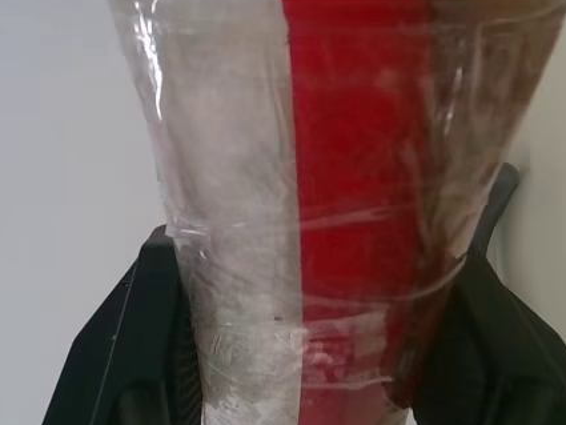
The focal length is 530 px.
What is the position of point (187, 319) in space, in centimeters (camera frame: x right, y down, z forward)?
(-1.3, 1.5, 7.1)

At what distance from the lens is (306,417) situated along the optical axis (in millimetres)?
74

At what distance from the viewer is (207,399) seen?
3.24 inches

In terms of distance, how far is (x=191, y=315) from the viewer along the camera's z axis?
0.072 metres

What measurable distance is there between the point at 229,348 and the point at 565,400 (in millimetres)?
42

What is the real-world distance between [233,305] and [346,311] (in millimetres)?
14

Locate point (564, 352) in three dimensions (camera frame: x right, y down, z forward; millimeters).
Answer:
(35, 18, 68)

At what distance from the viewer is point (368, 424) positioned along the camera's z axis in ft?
0.251

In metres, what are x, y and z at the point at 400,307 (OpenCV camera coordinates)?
(0.014, 0.012, 0.066)

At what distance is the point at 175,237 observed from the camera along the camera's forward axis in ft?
0.225

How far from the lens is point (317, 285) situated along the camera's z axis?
6.3 centimetres

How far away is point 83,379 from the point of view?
0.061 m

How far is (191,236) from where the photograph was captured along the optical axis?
0.065 meters

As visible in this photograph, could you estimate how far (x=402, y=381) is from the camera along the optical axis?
7.4 cm
